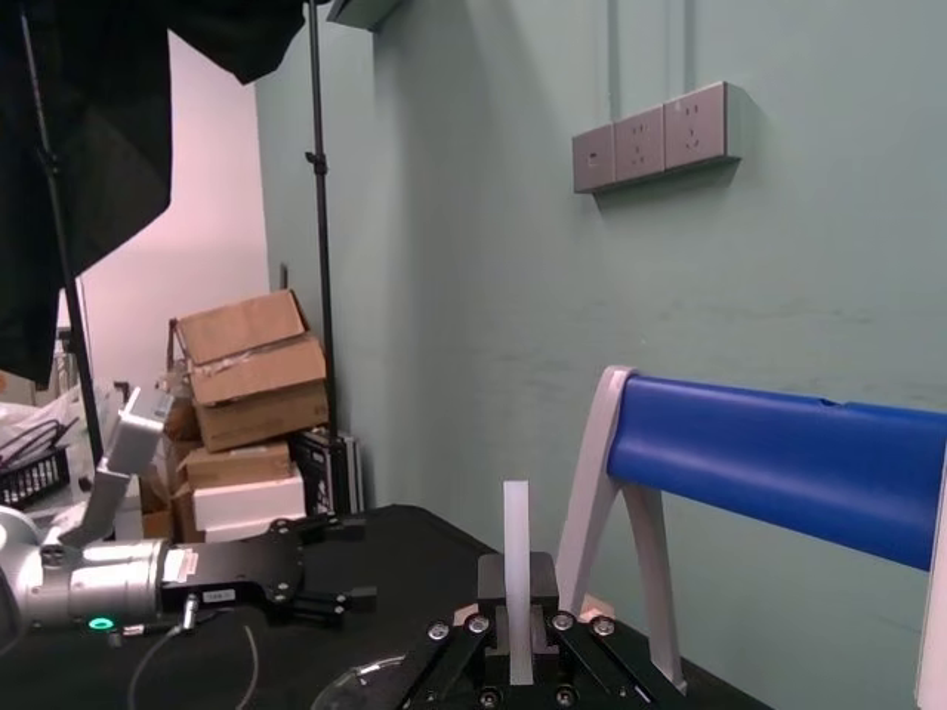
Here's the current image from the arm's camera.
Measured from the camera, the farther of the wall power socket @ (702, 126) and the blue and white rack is the wall power socket.
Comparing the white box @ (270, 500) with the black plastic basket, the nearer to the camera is the black plastic basket.
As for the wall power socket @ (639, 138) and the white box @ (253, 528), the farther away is the white box.
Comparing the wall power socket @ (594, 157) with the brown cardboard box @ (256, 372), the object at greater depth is the brown cardboard box.
